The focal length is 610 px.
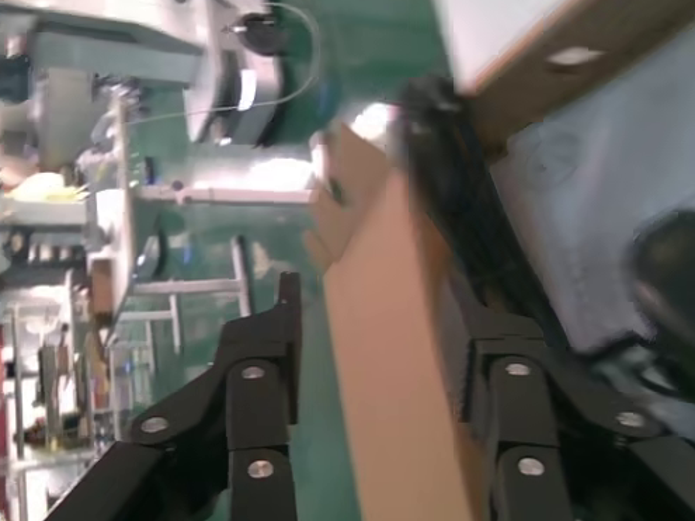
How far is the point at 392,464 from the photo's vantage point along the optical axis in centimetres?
38.0

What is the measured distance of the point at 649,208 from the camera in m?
0.238

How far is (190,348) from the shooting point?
4.270m

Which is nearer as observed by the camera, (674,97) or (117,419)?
(674,97)

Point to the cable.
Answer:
(654, 386)

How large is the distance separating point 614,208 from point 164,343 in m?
4.751

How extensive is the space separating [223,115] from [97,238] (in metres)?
0.684

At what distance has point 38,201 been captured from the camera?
3.920 metres

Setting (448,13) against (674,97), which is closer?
(674,97)

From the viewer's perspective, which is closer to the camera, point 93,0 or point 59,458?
point 93,0

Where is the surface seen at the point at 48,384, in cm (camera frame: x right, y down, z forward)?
(-295.2, 122.0, 587.9)

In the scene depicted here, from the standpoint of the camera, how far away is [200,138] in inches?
93.20

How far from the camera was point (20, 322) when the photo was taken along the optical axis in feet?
19.763

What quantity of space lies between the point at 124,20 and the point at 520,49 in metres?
2.234

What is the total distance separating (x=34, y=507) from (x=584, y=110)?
6593mm

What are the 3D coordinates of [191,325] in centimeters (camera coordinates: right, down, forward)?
(-105.0, 43.6, 407.0)

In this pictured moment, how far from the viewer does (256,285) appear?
2.793 meters

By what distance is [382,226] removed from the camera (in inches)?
13.72
